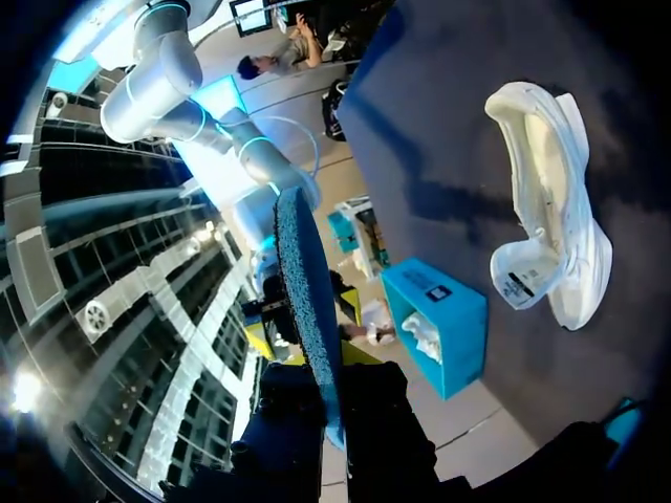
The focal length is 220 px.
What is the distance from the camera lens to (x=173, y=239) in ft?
15.127

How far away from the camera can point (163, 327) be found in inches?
134.76

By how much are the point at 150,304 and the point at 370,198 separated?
184.45 inches

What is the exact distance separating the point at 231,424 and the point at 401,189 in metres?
6.013

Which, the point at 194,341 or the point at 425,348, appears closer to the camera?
the point at 425,348

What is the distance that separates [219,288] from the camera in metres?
5.623

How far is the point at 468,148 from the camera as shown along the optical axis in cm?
29.5

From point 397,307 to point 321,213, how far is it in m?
1.752

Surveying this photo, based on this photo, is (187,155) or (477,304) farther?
(187,155)

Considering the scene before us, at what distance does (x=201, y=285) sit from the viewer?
515.1cm

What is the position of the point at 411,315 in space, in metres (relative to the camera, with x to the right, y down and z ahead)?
(0.271, 0.208, 0.726)

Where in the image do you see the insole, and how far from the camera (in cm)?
(305, 304), 6.6 cm

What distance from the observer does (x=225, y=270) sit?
636.2 cm

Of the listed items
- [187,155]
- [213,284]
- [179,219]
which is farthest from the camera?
[213,284]

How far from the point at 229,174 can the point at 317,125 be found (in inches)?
37.78

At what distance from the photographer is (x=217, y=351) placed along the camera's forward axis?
4.561m

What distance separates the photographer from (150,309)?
3.253 m

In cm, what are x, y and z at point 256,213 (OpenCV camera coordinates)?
(-14.3, -8.0, 38.5)
